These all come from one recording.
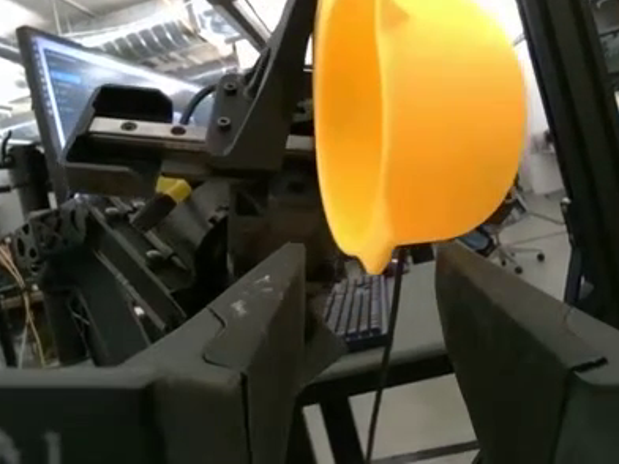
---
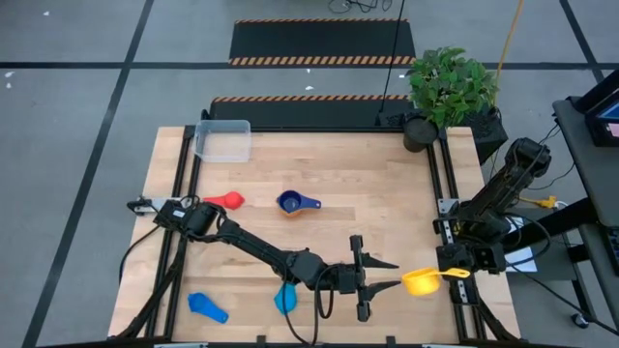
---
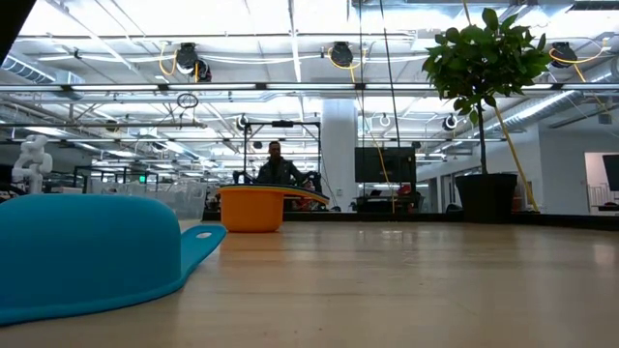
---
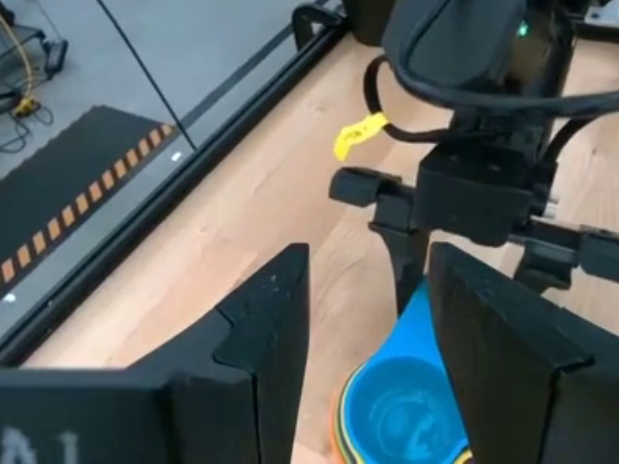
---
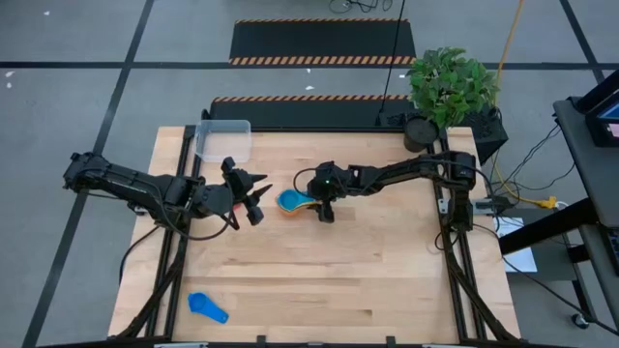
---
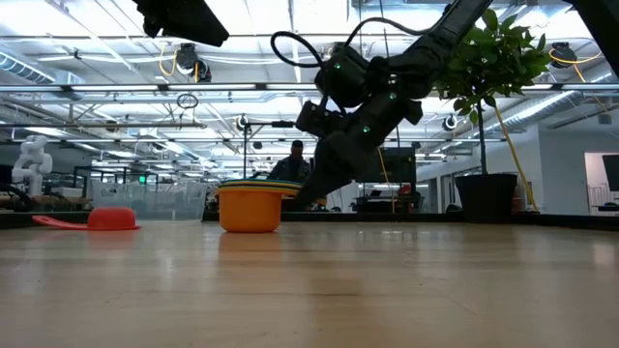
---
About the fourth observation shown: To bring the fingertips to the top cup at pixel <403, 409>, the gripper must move 3.7 cm right, 16.5 cm down and 13.3 cm forward.
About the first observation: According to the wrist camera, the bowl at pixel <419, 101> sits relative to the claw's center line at 3.3 cm up.
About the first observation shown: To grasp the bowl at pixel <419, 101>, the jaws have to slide right.
